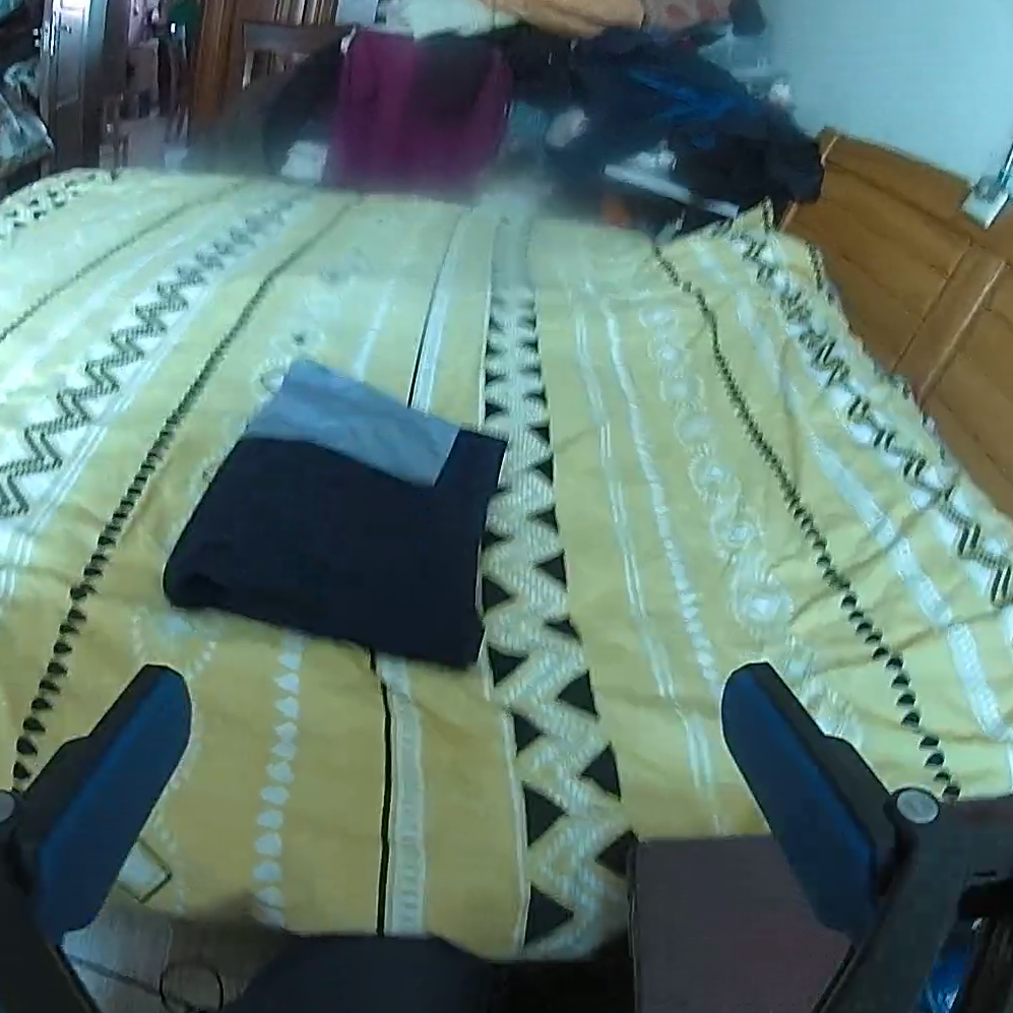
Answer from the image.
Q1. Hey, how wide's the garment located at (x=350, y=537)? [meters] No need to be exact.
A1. Something like 0.23 meters.

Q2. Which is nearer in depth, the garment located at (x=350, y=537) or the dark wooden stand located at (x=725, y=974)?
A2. The dark wooden stand is nearer the lens.

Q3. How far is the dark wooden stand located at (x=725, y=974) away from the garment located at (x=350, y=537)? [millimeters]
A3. Around 408 millimeters, point to point.

